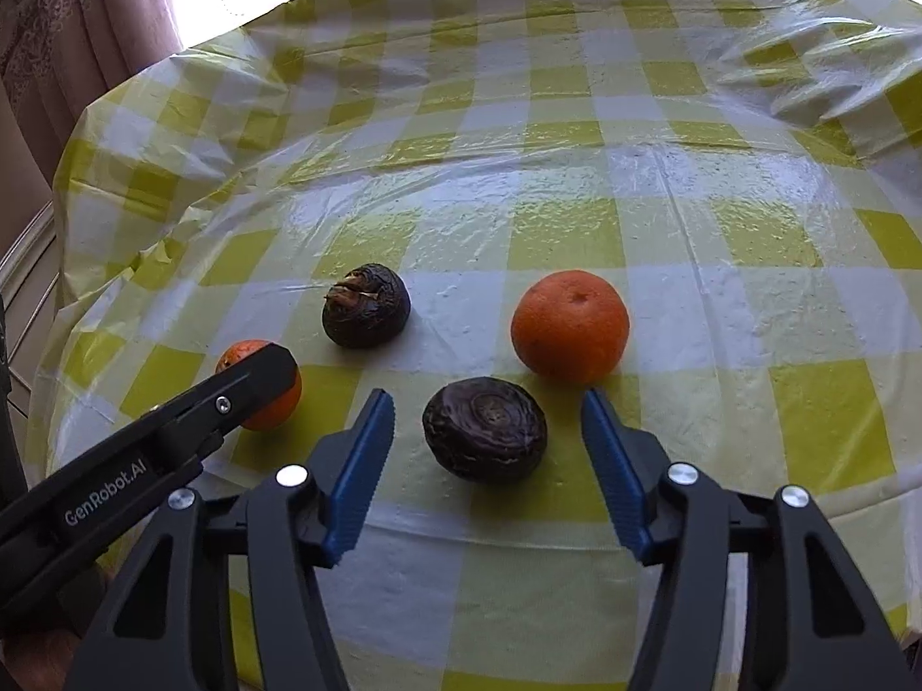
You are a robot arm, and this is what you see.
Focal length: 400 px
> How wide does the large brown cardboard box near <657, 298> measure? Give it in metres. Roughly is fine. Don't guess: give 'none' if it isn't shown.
none
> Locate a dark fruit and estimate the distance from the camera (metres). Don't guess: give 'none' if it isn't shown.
<485, 428>, 0.11 m
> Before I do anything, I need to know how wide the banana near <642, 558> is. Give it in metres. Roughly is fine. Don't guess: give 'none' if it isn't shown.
none
